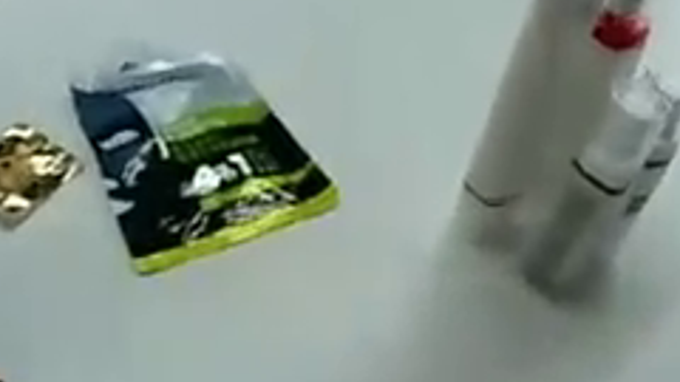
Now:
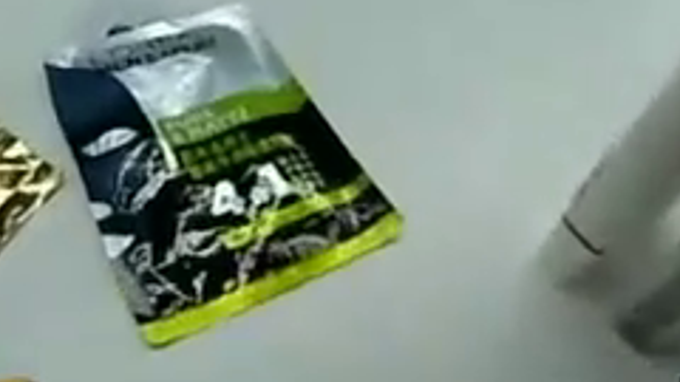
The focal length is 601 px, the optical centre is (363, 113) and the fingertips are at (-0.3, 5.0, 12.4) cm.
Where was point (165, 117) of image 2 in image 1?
[162, 123]
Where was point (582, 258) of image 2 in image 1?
[482, 212]
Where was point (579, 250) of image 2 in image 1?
[478, 205]
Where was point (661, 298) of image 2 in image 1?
[550, 238]
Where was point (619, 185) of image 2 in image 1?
[493, 140]
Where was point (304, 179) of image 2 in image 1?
[265, 165]
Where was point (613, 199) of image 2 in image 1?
[494, 159]
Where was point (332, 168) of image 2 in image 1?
[287, 158]
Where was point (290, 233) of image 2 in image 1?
[252, 200]
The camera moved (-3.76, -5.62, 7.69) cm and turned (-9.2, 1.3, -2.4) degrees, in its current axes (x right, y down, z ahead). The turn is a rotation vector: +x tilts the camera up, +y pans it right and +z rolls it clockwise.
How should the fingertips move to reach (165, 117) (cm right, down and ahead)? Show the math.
In image 1: (162, 123)
Lens distortion: small
Without the rotation = (162, 123) rotated by (9.2, -1.3, 2.4) degrees = (146, 17)
Parallax in y = 17 - 117 = -100 px
Pixels from centre = 17 - 113 = -96 px
Depth = (focal length × move down - pixels from centre × move ahead) / parallax = (601 × (-5.62) - (-96) × 7.69) / (-100) = (-3377.62 - (-738.24)) / (-100) = -2639.38 / (-100) = 26.4 cm
Right of the camera ≈ -9.0 cm
Down from the camera ≈ 0.2 cm
From the fingertips = (right, down, depth) - fingertips = (-9.0, 0.2, 26.4) - (-0.3, 5.0, 12.4) = (-8.7, -4.8, 14.0) cm
Between the fingers? no
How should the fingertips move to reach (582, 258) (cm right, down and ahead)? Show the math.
In image 1: (482, 212)
Lens distortion: noticeable, but triangulation still works here
Without the rotation = (482, 212) rotated by (9.2, -1.3, 2.4) degrees = (464, 119)
Parallax in y = 119 - 258 = -139 px
Pixels from centre = 119 - 113 = 6 px
Depth = (focal length × move down - pixels from centre × move ahead) / parallax = (601 × (-5.62) - 6 × 7.69) / (-139) = (-3377.62 - 46.14) / (-139) = -3423.76 / (-139) = 24.6 cm
Right of the camera ≈ 9.6 cm
Down from the camera ≈ 6.4 cm
From the fingertips = (right, down, depth) - fingertips = (9.6, 6.4, 24.6) - (-0.3, 5.0, 12.4) = (9.9, 1.4, 12.2) cm
Between the fingers? no
